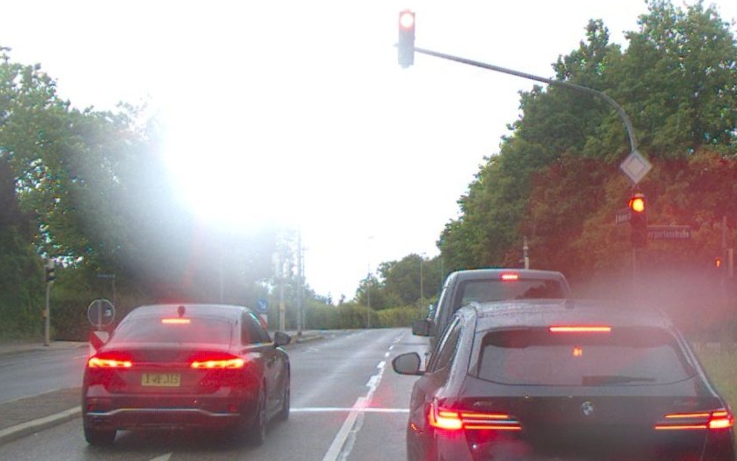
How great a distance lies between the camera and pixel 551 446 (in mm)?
7100

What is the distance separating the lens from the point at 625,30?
212 ft

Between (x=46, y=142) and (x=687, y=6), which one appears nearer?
(x=687, y=6)

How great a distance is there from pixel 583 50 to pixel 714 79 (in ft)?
39.2

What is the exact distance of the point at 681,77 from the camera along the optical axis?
67114 mm

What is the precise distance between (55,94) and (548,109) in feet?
93.5

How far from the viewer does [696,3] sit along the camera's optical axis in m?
64.8

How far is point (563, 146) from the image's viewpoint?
69066 mm

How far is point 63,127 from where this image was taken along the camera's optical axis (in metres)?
77.2

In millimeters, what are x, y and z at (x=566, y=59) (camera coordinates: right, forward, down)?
(10185, 72058, -8363)

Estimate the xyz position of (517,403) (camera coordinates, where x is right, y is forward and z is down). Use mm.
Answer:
(779, 7254, 854)

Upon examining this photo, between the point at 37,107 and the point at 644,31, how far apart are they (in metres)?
32.8

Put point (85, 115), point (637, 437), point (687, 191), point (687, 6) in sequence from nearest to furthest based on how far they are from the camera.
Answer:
1. point (637, 437)
2. point (687, 191)
3. point (687, 6)
4. point (85, 115)

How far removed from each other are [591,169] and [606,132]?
9.96 m

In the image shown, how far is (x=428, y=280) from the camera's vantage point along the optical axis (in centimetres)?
737

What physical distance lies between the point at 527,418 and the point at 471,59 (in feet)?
53.1

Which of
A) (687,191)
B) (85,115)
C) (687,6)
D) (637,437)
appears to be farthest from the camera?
(85,115)

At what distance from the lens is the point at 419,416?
7244 millimetres

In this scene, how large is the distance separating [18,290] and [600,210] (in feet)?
88.8

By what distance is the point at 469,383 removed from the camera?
7.25m

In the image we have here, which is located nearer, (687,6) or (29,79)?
(687,6)

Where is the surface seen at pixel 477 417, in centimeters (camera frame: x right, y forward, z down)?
(57, 725, 93)

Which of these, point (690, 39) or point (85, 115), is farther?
point (85, 115)
